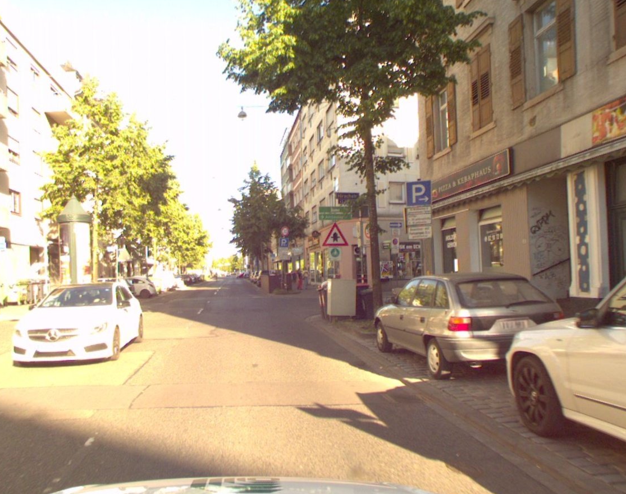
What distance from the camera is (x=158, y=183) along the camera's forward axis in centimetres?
2720

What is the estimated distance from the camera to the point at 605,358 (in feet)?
14.0

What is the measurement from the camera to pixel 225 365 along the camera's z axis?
8.73 m

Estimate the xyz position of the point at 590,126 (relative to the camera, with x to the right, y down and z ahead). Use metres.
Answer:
(5.07, -2.21, 11.34)

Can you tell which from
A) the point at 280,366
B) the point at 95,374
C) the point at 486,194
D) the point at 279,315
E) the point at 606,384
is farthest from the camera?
the point at 279,315

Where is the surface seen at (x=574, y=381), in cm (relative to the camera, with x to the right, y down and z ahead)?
(199, 106, 462)

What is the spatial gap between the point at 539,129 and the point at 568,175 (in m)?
1.53

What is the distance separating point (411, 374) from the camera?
8159 millimetres

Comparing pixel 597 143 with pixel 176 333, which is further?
pixel 176 333

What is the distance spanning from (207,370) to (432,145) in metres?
13.5

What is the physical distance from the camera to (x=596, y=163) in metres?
11.4

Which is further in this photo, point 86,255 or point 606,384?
point 86,255

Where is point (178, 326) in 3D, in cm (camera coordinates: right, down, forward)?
(-401, 229, 1533)

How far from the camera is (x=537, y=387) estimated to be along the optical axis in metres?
5.11

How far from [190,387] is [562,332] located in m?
4.37

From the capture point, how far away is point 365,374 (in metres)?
8.40

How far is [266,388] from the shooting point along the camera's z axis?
708 centimetres

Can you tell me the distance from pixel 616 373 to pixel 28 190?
33.7 m

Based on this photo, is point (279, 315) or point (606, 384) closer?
point (606, 384)

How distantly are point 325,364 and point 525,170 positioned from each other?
739 cm

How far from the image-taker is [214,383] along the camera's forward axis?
722 centimetres

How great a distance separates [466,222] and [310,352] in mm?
8244

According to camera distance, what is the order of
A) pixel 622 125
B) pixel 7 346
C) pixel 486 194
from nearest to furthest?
1. pixel 622 125
2. pixel 7 346
3. pixel 486 194
